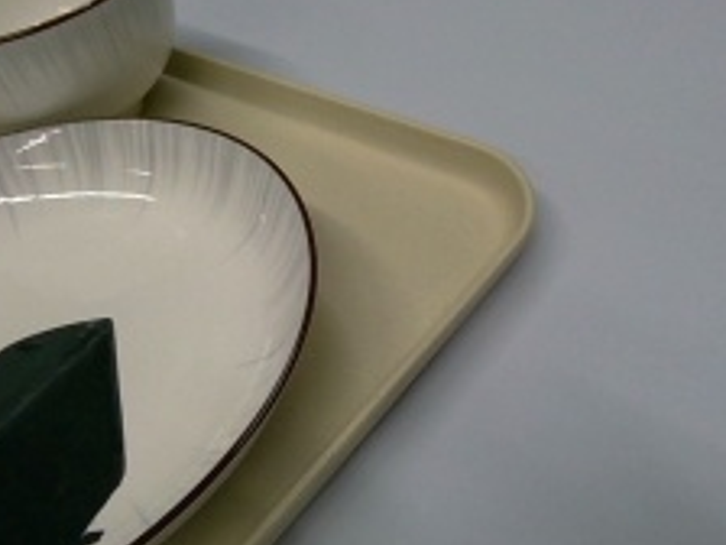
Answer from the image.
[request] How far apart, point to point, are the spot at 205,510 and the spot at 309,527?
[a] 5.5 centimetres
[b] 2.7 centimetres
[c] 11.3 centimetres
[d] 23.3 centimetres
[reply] b
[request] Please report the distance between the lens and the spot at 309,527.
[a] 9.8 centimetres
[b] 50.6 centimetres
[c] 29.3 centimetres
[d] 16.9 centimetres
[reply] d
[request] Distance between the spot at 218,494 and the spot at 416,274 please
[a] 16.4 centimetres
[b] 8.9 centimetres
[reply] b
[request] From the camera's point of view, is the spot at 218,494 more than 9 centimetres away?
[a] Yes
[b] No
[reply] a
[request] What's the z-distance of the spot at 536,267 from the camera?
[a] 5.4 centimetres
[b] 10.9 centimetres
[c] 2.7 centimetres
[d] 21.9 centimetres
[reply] d
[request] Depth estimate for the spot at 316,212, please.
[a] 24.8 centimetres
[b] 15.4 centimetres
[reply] a
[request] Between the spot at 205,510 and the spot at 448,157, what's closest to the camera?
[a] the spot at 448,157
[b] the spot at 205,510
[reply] b
